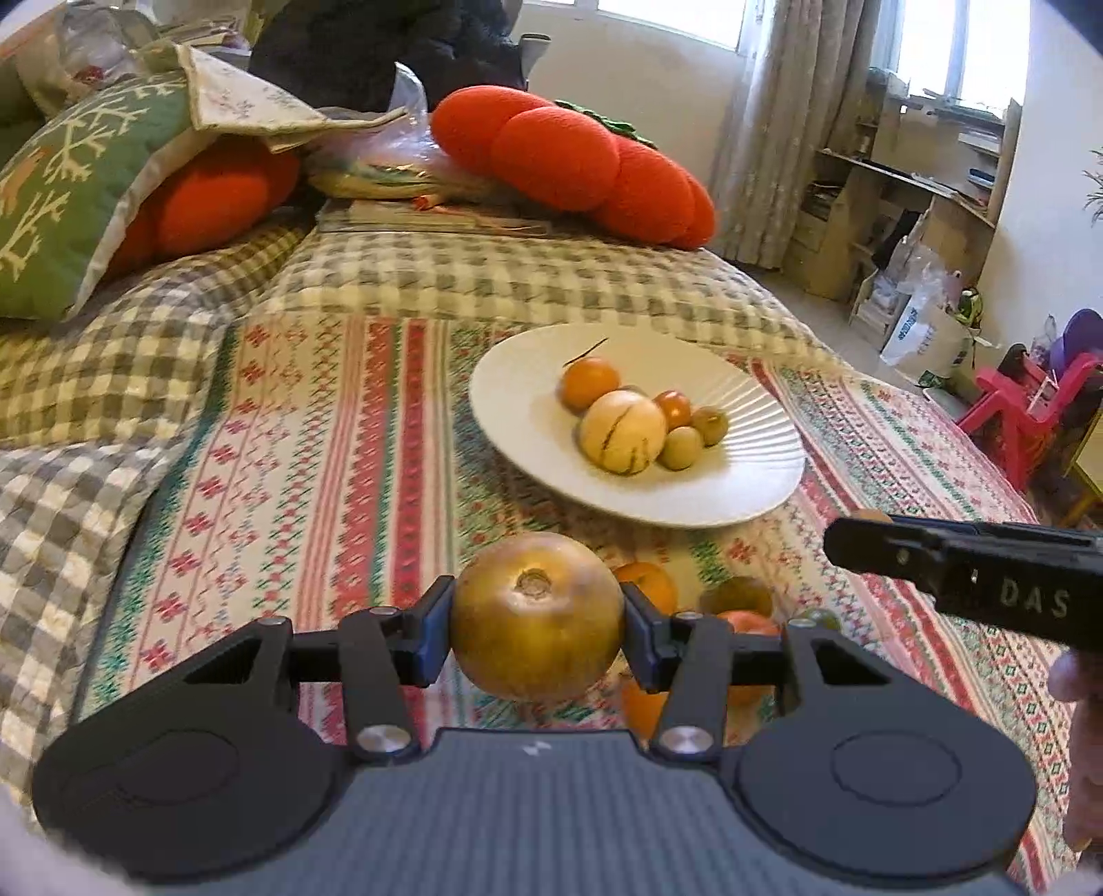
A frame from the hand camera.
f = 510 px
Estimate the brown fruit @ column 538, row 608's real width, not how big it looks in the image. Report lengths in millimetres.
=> approx. 43 mm
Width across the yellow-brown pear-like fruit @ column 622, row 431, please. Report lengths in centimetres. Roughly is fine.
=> approx. 5 cm
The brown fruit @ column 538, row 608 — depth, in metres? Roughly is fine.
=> approx. 0.12 m
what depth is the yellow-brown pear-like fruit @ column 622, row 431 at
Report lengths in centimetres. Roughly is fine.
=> approx. 29 cm
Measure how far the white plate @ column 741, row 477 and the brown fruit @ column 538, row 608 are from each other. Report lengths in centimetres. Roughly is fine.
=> approx. 22 cm
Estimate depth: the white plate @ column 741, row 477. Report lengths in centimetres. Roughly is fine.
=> approx. 30 cm
